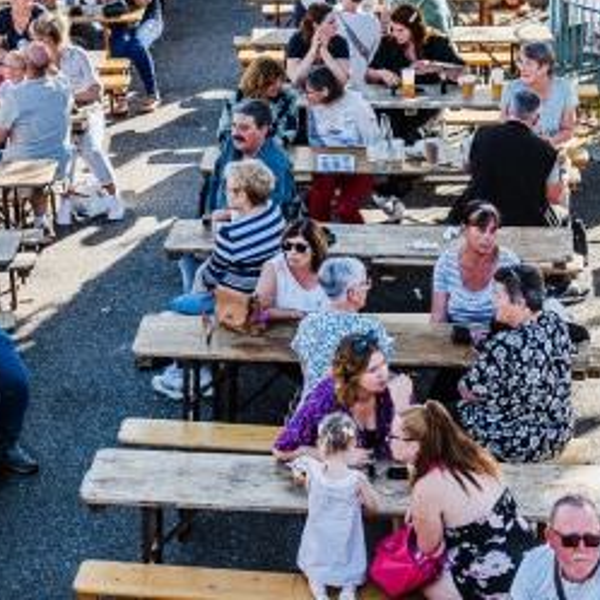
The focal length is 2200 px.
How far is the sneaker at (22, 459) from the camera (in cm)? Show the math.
Opposite edges: (5, 461), (39, 461)
Physical span across the view ≈ 14.7 cm
Apparent span = 39 - 5 = 34 px
Distance from the camera = focal length · physical span / apparent span = 2200 · 14.7 / 34 = 951.2 cm
